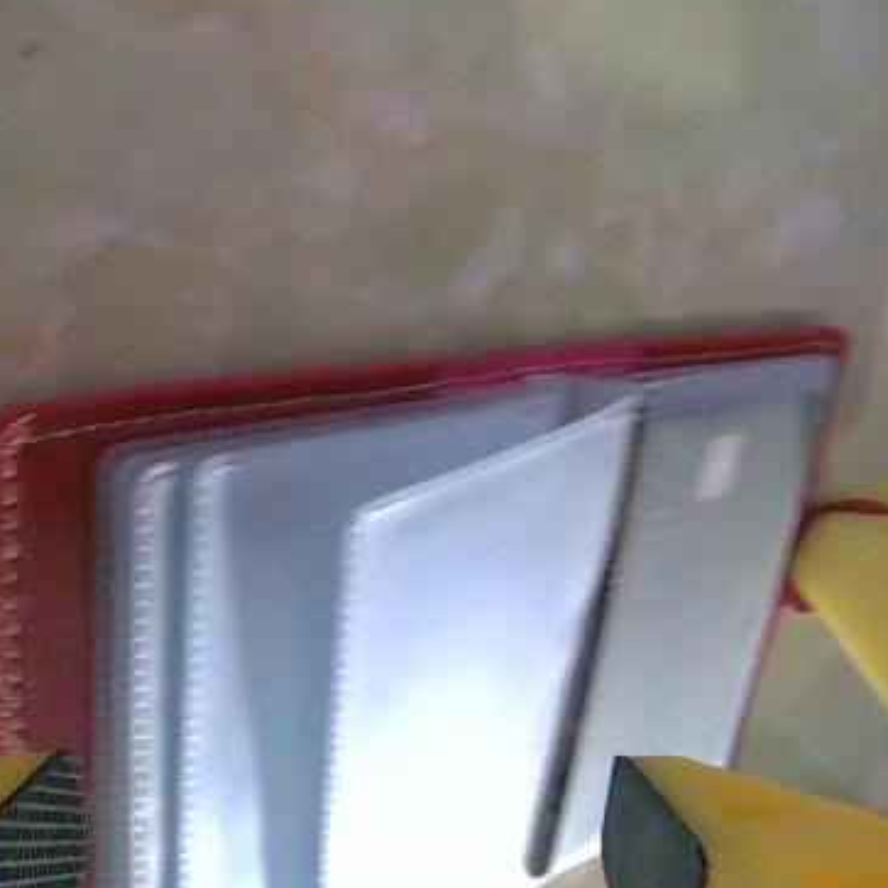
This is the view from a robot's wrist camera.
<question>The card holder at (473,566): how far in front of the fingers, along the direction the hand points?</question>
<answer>2.8 cm</answer>
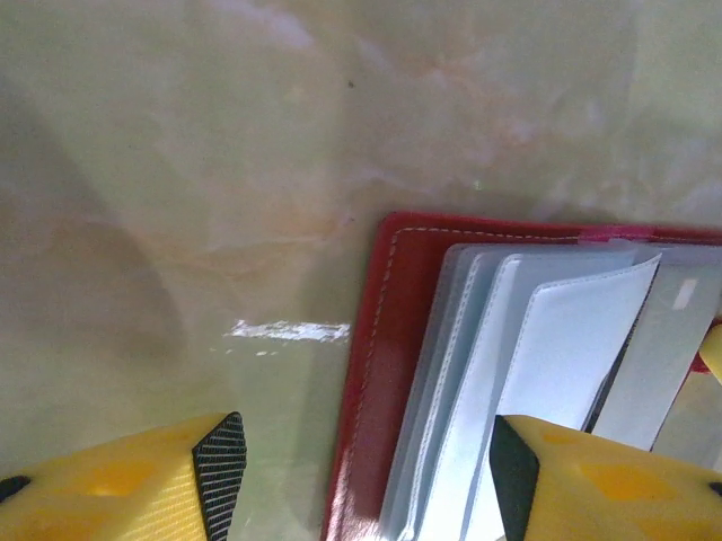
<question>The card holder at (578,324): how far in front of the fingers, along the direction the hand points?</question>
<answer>2.5 cm</answer>
